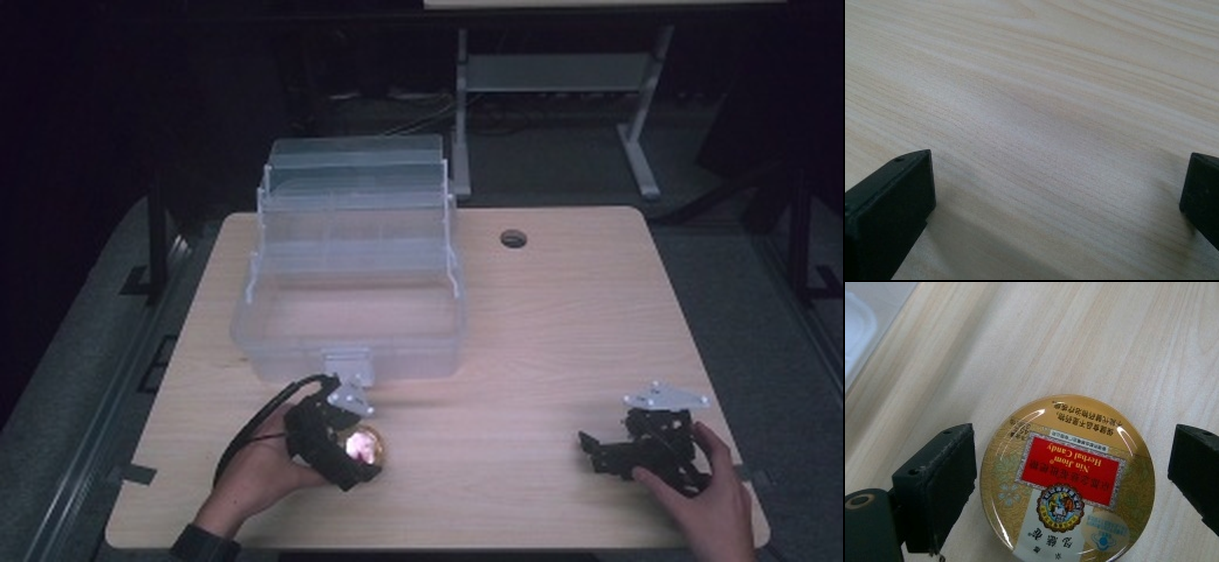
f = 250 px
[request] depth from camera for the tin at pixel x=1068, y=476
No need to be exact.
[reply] 10 cm
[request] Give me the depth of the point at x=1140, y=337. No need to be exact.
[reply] 14 cm
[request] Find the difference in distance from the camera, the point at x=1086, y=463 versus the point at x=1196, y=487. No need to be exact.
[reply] 2 cm
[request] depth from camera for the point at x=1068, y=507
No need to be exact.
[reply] 10 cm
